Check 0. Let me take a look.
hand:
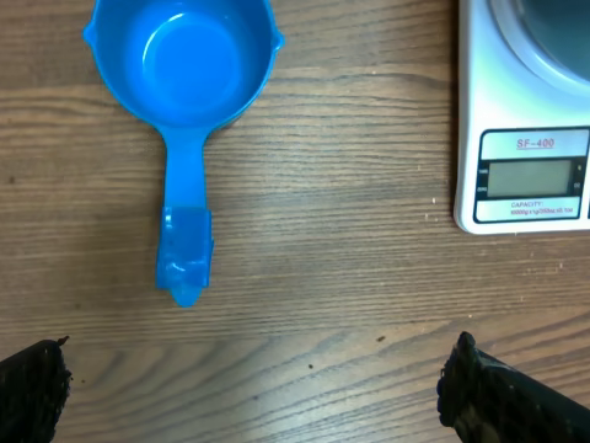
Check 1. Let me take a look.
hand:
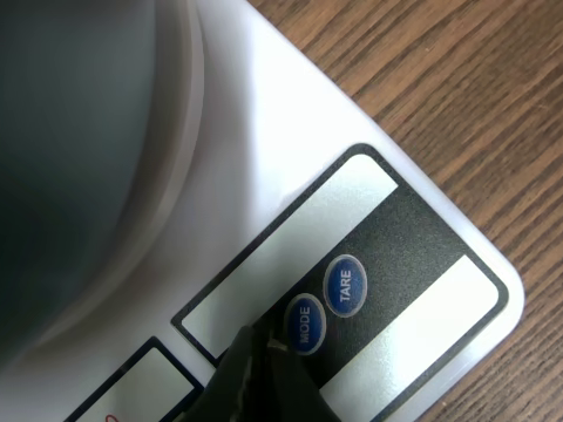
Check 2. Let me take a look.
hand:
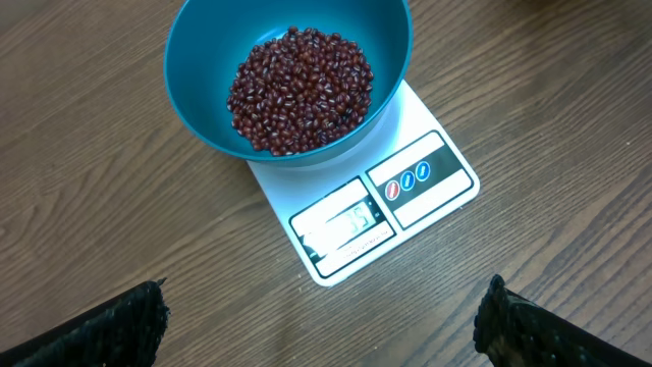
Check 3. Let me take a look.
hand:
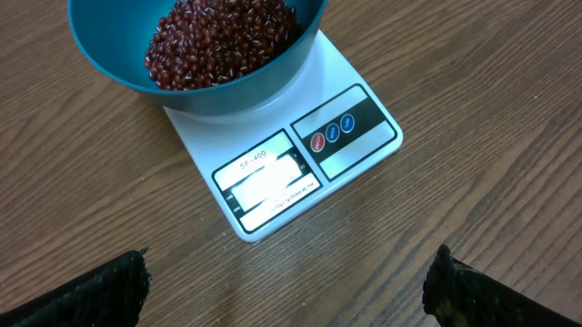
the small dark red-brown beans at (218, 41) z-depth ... 21.7 cm
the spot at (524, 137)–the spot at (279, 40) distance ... 21.5 cm
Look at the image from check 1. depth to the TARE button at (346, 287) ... 9.7 cm
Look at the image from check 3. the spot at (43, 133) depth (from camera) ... 27.4 cm
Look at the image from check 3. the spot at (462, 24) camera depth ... 28.1 cm
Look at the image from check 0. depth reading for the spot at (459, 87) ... 24.5 cm
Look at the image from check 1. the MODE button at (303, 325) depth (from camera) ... 9.7 cm
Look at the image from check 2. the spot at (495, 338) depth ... 9.1 cm
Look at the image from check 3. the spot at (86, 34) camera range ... 18.3 cm
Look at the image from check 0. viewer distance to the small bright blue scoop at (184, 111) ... 23.0 cm
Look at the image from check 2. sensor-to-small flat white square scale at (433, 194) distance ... 26.1 cm
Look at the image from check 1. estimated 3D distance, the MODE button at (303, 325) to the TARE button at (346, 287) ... 1.5 cm
